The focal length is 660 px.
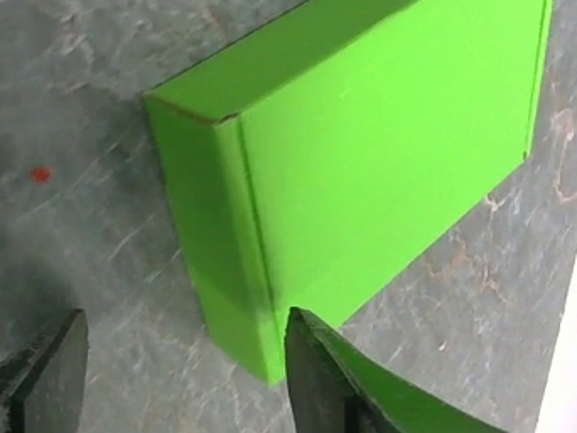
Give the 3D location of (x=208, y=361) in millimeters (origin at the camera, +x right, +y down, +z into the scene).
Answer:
(-23, 42, 191)

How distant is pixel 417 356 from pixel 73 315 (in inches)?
8.16

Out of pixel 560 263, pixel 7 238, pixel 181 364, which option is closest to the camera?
pixel 7 238

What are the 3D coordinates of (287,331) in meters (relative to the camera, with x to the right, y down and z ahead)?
(0.000, 0.026, 0.149)

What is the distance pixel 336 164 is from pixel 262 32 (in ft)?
0.113

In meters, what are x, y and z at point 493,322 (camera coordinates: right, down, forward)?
(0.108, 0.057, 0.369)

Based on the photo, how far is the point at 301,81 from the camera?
0.447 feet

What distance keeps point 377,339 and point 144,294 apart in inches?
5.26

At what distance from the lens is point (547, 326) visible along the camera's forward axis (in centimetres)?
45.2

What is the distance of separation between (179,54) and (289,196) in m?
0.039

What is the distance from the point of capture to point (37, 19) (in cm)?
11.4

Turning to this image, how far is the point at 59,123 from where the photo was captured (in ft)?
0.410

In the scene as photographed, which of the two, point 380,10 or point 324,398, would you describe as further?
point 380,10

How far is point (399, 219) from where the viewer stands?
0.187 meters

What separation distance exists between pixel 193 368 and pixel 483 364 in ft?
0.806

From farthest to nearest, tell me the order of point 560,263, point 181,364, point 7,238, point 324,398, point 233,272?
point 560,263
point 181,364
point 233,272
point 7,238
point 324,398

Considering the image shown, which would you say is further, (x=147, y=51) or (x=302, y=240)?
(x=302, y=240)

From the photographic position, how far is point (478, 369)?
38.3cm

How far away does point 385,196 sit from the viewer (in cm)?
17.7

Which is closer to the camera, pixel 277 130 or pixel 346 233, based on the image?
pixel 277 130

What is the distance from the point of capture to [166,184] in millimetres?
152

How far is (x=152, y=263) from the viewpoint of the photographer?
0.159 metres
